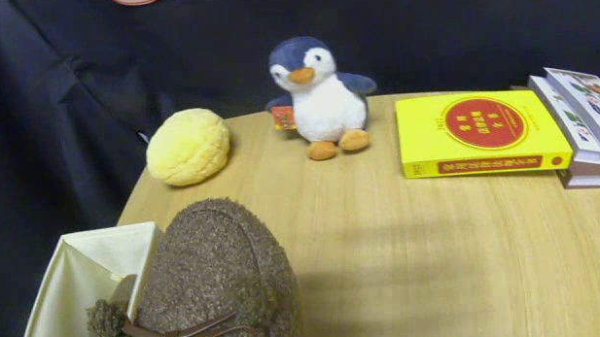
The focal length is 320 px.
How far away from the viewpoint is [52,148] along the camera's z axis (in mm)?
803

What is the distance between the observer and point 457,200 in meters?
0.404

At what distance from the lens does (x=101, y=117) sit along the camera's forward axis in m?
0.885

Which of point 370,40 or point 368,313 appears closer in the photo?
point 368,313

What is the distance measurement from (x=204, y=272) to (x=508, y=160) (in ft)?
1.383

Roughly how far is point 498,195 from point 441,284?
0.173 meters

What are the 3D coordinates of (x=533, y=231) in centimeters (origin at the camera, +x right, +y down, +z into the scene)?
(30.9, 7.5, 33.2)

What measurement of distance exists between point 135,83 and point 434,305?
104.2 centimetres

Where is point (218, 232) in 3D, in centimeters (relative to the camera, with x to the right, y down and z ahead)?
(-4.1, 3.6, 15.3)

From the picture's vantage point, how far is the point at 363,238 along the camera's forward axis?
40.2 centimetres

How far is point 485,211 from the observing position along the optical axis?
1.238 feet

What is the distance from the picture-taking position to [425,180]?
1.454 ft

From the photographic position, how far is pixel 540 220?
339 millimetres

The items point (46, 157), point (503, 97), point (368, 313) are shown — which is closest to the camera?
point (368, 313)

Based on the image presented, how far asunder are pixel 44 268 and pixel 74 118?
0.546 m

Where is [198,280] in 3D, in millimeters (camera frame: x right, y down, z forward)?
(-46, 57, 131)

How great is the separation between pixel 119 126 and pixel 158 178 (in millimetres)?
560

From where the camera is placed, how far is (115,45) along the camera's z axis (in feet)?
2.517

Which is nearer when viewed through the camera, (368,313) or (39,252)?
(368,313)

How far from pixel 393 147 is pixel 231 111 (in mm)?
562

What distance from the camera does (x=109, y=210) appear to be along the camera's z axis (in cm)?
96.2

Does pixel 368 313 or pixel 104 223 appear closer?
pixel 368 313

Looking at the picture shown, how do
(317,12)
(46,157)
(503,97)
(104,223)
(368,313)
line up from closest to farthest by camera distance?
1. (368,313)
2. (503,97)
3. (317,12)
4. (46,157)
5. (104,223)
